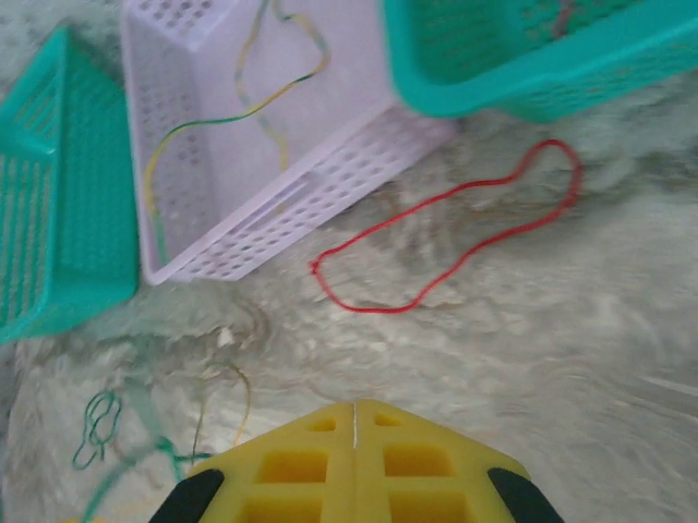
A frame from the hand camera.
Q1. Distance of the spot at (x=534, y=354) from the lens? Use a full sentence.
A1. From the look of it, the spot at (x=534, y=354) is 23.3 cm from the camera.

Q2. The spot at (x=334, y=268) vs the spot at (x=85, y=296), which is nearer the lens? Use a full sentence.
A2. Between the spot at (x=334, y=268) and the spot at (x=85, y=296), the one that comes first in depth is the spot at (x=334, y=268).

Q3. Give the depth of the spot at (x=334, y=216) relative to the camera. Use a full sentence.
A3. Looking through the camera, the spot at (x=334, y=216) is about 33.3 cm away.

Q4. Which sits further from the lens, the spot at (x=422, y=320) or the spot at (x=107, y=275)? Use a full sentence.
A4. Between the spot at (x=107, y=275) and the spot at (x=422, y=320), the object deeper in the scene is the spot at (x=107, y=275).

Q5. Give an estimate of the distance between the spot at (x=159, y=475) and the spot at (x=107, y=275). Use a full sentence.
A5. Measured point to point, the spot at (x=159, y=475) and the spot at (x=107, y=275) are 21.2 cm apart.

